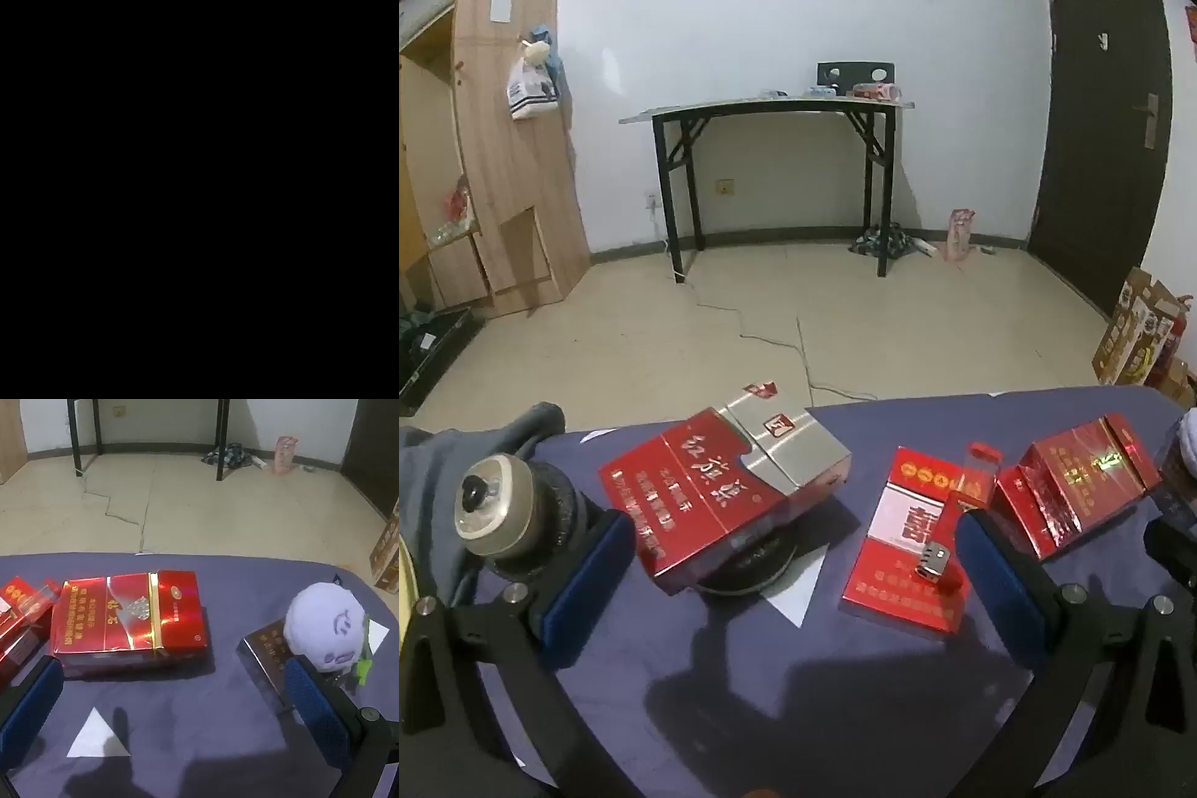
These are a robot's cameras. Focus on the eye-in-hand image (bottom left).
[INFO] 3D dist the dark box at x=266, y=657 to the surface at x=117, y=609: 10.4cm.
[INFO] distance between the plush at x=327, y=630 and the surface at x=306, y=531: 129.4cm.
[INFO] the plush at x=327, y=630 depth: 15.1cm.
[INFO] the dark box at x=266, y=657 depth: 18.2cm.
[INFO] depth reading for the surface at x=154, y=706: 18.9cm.
[INFO] the surface at x=316, y=612 z distance from camera: 15.8cm.
[INFO] the surface at x=317, y=729 depth value: 8.0cm.
[INFO] the surface at x=306, y=531 depth value: 130.2cm.
